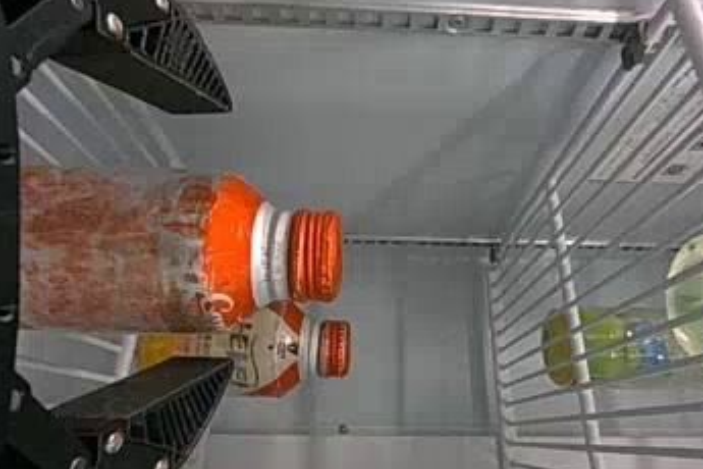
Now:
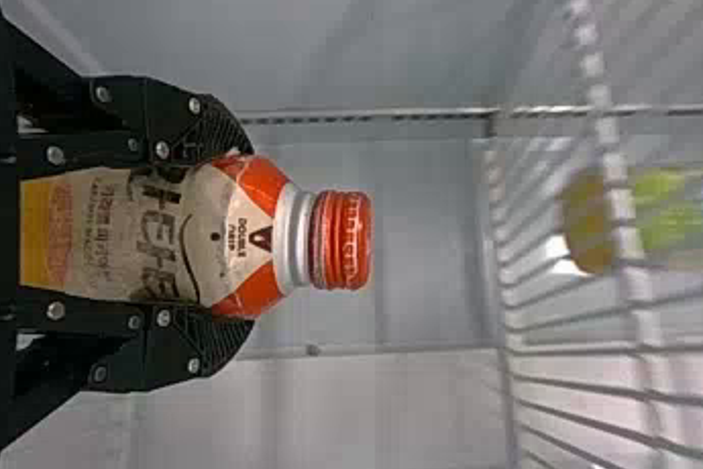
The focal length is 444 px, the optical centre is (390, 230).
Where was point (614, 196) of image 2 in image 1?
[575, 337]
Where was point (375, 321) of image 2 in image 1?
[396, 407]
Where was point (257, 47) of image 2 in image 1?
[325, 198]
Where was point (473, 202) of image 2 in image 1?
[479, 311]
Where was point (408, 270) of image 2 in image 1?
[424, 365]
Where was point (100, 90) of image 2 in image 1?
on the gripper
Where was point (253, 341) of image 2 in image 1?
[295, 419]
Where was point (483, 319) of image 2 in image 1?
[485, 410]
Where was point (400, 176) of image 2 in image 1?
[421, 286]
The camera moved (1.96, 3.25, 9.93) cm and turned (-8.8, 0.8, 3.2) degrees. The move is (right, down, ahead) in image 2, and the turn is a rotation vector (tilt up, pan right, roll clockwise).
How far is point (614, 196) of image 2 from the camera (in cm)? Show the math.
In image 1: (575, 337)
Lens distortion: small
Without the rotation = (575, 337) rotated by (8.8, -0.8, -3.2) degrees = (567, 257)
Disparity in y = 257 - 196 = 61 px
Pixels from centre = 257 - 230 = 27 px
Depth = (focal length * move down - pixels from centre * move ahead) / disparity = (444 * 3.25 - 27 * 9.93) / 61 = (1443 - 268.11) / 61 = 1174.89 / 61 = 19.3 cm
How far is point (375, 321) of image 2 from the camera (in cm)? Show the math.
In image 1: (396, 407)
Lens distortion: small
Without the rotation = (396, 407) rotated by (8.8, -0.8, -3.2) degrees = (397, 332)
Disparity in x = 397 - 375 = 22 px
Pixels from centre = 397 - 390 = 7 px
Depth = (focal length * move right - pixels from centre * move ahead) / disparity = (444 * 1.96 - 7 * 9.93) / 22 = (870.24 - 69.51) / 22 = 800.73 / 22 = 36.4 cm
